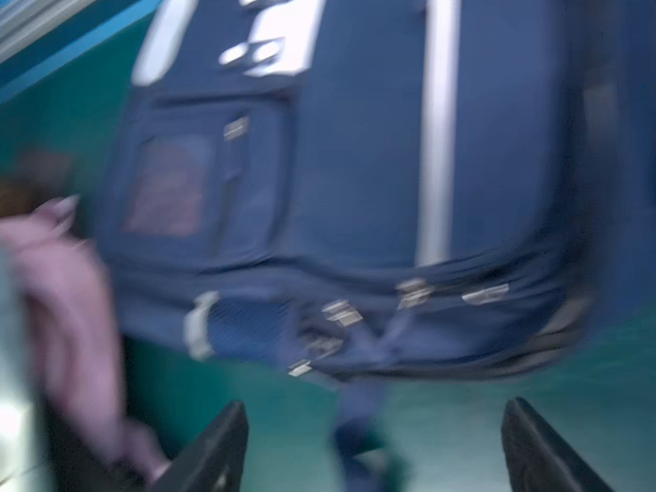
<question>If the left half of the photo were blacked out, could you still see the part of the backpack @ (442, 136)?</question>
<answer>Yes.</answer>
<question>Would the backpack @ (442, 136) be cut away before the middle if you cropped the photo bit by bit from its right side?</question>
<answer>Yes.</answer>
